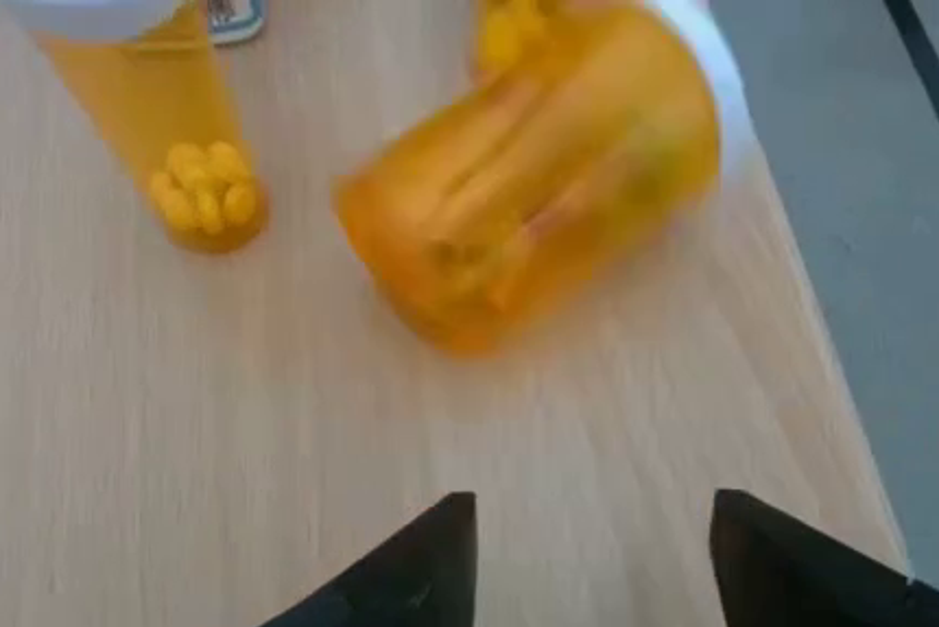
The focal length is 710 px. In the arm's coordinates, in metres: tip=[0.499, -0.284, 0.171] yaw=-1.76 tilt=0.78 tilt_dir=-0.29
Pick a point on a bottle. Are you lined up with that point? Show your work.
Bottle: at (132, 53)
Spot straight below the gripper: (568, 548)
Offset right in the image ≈ -0.069 m
Offset up in the image ≈ 0.056 m
Image right, in the arm's axes = (cos(yaw), sin(yaw)) = (cos(-1.76), sin(-1.76)) = (-0.188, -0.982)
Image up, in the arm's axes = (-sin(yaw), cos(yaw)) = (0.982, -0.188)
Move = offset right * image right + offset up * image up = -0.069 * (-0.188, -0.982) + 0.056 * (0.982, -0.188) = (0.068, 0.057) m
Target = tip + move = (0.499, -0.284) + (0.068, 0.057) = (0.567, -0.227) m
Length of the move = sqrt(0.068^2 + 0.057^2) = 0.089 m
Lined up (within 0.02 m)? 0.089 >= 0.02, so no
